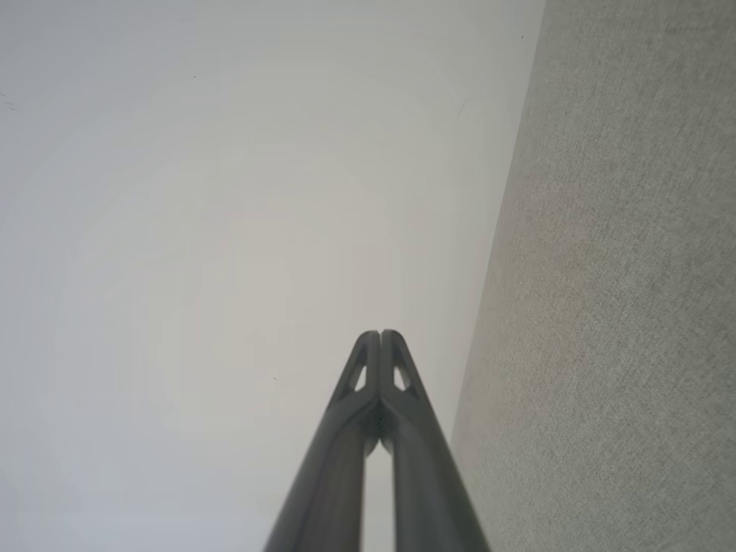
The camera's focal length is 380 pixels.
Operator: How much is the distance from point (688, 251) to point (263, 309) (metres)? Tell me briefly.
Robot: The estimated distance from point (263, 309) to point (688, 251) is 0.548 m.
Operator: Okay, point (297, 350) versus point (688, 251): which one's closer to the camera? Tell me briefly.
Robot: In the depth comparison of point (297, 350) and point (688, 251), the closer one is point (688, 251).
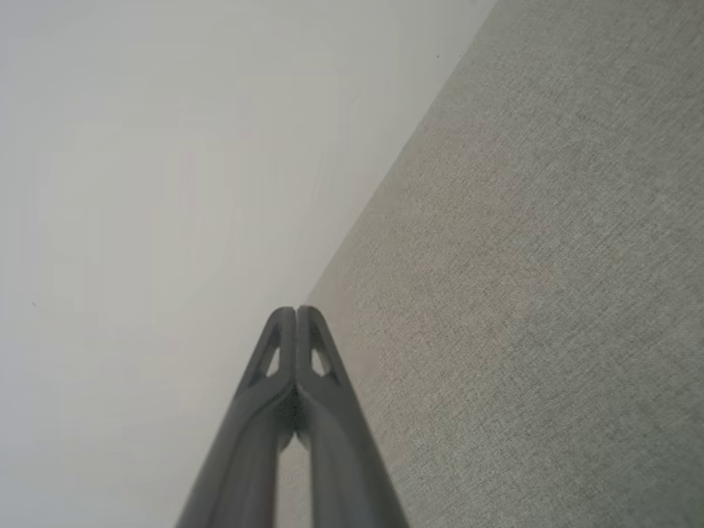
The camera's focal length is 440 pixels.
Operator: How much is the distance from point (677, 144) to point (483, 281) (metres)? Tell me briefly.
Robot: The estimated distance from point (483, 281) to point (677, 144) is 0.096 m.
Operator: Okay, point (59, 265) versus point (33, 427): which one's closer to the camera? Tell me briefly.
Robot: In the depth comparison of point (59, 265) and point (33, 427), the closer one is point (59, 265).
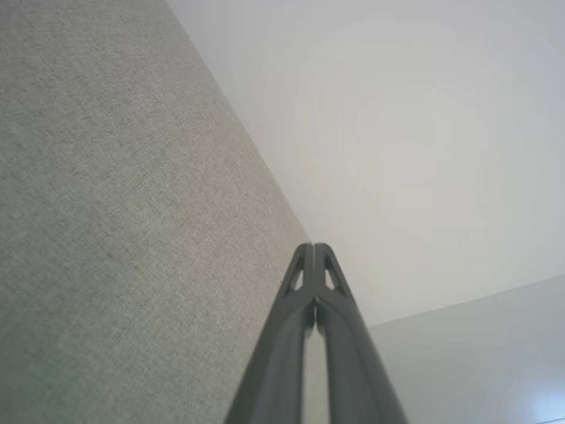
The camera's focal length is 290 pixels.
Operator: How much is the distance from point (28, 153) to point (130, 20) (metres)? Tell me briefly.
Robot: The estimated distance from point (130, 20) to point (28, 153) is 0.207 m.
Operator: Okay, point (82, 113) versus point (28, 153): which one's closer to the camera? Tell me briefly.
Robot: In the depth comparison of point (82, 113) and point (28, 153), the closer one is point (28, 153).
